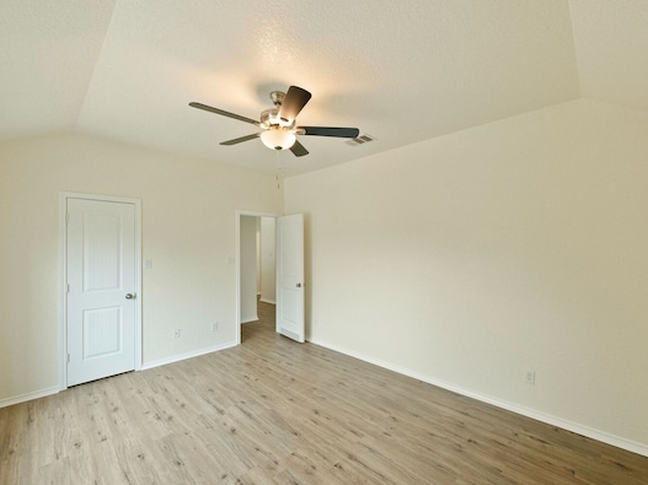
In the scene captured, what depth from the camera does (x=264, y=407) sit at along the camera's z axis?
282cm

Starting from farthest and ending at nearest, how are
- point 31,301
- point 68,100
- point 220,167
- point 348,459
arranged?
point 220,167 > point 31,301 > point 68,100 > point 348,459

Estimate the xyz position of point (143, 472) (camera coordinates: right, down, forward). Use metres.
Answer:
(-1.23, 1.57, 2.01)

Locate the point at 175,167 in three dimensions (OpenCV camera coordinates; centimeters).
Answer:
(-200, -101, 404)

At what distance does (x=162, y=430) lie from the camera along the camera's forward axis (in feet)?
8.11

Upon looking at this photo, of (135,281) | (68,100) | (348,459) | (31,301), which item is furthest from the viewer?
(135,281)

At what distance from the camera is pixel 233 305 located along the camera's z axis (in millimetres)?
4563

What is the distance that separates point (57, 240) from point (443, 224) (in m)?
4.16

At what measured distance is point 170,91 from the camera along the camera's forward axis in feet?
7.71

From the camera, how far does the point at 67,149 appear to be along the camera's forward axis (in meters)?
3.29

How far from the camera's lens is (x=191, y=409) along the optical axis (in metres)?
2.79

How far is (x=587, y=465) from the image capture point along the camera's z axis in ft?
6.48

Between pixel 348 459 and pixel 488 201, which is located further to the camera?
pixel 488 201

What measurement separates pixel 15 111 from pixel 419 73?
3.11 metres

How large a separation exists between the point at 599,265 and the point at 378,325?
2.32 metres

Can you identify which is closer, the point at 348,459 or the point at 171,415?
the point at 348,459

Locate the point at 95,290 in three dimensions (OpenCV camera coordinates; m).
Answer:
(-2.61, 0.56, 3.43)

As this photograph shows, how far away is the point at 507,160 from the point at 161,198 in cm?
404

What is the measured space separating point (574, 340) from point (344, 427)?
6.71ft

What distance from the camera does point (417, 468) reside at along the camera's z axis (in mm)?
1994

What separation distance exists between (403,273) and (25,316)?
403 centimetres

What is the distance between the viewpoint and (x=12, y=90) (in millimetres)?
2087

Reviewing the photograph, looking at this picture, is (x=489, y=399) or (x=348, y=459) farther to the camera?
(x=489, y=399)
